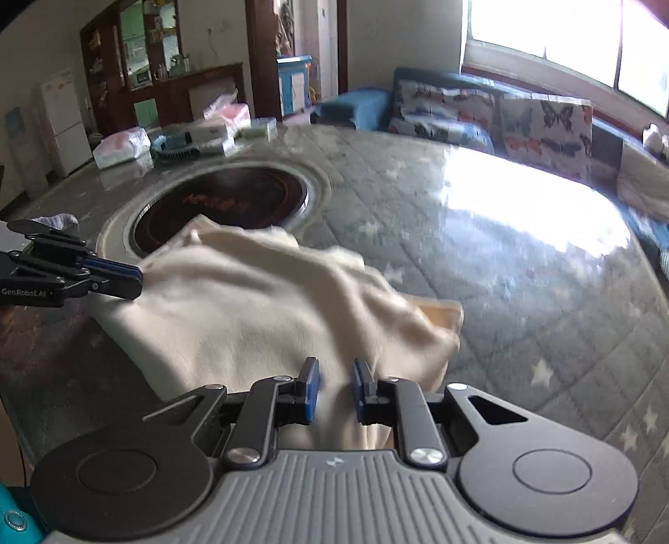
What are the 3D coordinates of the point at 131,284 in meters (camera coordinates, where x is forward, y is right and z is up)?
(0.199, -0.156, 0.005)

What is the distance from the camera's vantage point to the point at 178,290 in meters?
0.194

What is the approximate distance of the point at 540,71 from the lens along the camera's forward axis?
57.99 inches

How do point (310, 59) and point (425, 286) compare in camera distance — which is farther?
point (310, 59)

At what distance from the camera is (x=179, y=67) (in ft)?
5.987

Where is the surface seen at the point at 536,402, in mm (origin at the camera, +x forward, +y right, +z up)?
(157, 127, -71)

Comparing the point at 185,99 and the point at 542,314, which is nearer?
the point at 542,314

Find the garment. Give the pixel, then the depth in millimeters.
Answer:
[259, 310], 177 millimeters

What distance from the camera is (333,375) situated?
0.148 meters

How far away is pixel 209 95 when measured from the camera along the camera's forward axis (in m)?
1.991

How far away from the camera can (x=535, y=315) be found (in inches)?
8.19

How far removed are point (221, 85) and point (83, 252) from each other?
2493 mm

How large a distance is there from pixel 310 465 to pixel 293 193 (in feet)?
1.101

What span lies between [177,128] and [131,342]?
746 mm

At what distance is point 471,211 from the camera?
12.44 inches

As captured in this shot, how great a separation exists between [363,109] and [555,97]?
3.629 feet

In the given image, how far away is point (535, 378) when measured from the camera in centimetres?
17.0

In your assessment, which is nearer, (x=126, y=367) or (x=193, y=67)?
(x=126, y=367)
